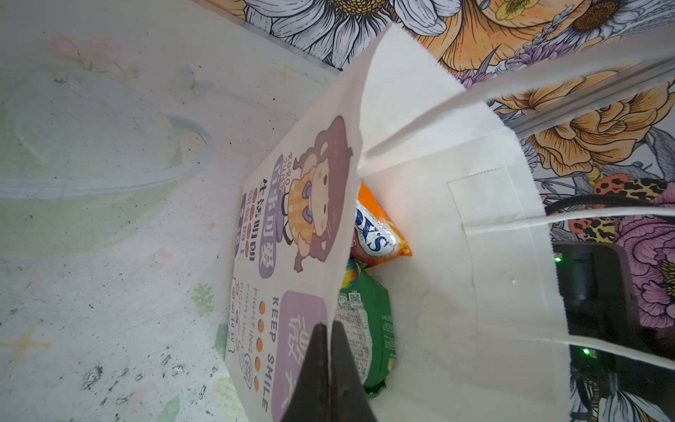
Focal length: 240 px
**How far back from the lens is the point at (80,157) in centimeters?**
25.4

**How far off is the point at (98,199) from whoever took this picture in centimeters?**
25.4

**how far apart the point at (98,199) and the point at (80,157)
I need it in centimeters.**
4.6

**Let me know the depth of the point at (153,261). I need it in centimeters.**
26.7

**Tell me how much more distant the point at (96,29) is than the point at (262,268). I need it in centimeters.**
9.9

**Camera-to-point at (147,56) range in centimeters?**
30.8

**Please report the distance between the lens and the point at (154,132). I need it in centimeters.**
29.4

**How much is the distance from the point at (153,261) to the point at (262,268) in centimeters?**
16.6

